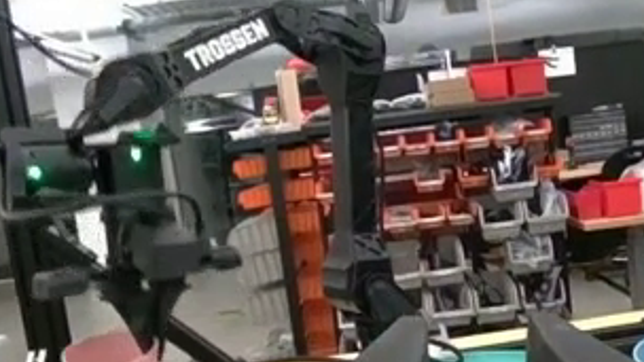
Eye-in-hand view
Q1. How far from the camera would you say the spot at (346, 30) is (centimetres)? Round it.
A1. 74 centimetres

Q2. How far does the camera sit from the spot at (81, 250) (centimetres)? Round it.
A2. 71 centimetres

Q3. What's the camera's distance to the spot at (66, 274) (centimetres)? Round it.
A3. 69 centimetres

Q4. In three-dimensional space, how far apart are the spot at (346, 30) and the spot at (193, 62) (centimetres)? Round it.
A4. 17 centimetres

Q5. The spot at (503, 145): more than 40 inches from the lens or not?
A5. yes

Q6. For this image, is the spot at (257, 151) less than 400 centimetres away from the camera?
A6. yes

